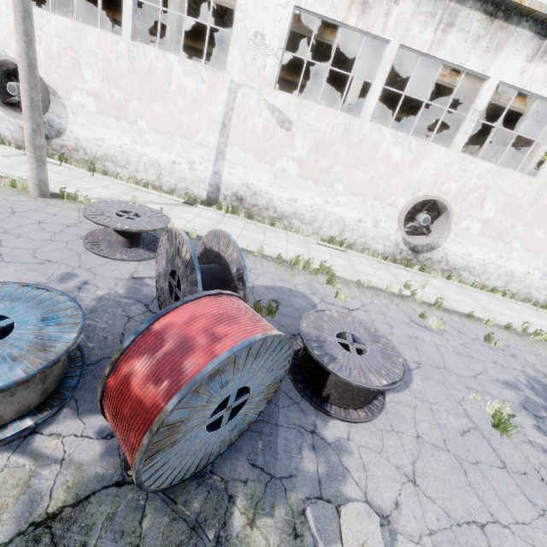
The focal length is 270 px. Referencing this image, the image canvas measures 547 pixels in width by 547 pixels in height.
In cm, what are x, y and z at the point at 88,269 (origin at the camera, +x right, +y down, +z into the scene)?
(-425, -9, 629)

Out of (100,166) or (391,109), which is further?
(391,109)

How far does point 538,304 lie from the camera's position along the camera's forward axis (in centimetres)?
1441

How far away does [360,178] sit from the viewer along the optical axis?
1220 cm

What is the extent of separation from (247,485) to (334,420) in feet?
5.97

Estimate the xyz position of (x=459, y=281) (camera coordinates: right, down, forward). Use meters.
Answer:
(9.45, 0.41, 13.91)

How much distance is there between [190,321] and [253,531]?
2.49m

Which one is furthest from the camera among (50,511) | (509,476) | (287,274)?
(287,274)

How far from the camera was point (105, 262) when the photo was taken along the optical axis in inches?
264

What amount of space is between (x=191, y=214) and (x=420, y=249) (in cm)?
1091

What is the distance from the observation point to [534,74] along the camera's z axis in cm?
1025

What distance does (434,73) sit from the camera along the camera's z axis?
12719 mm

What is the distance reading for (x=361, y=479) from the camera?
153 inches

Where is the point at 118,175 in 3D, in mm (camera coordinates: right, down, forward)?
(-7054, -4450, 12438)

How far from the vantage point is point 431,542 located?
3.47 metres

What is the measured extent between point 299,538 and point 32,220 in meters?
9.29

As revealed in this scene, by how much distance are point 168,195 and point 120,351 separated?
11147 millimetres

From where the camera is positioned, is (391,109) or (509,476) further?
(391,109)

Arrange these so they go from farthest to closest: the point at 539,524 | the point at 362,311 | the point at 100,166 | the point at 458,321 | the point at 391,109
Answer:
the point at 391,109
the point at 100,166
the point at 458,321
the point at 362,311
the point at 539,524

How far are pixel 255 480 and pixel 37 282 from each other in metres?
5.48

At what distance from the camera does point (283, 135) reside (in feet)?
38.2

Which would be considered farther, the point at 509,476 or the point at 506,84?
the point at 506,84

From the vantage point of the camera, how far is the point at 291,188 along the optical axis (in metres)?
12.6
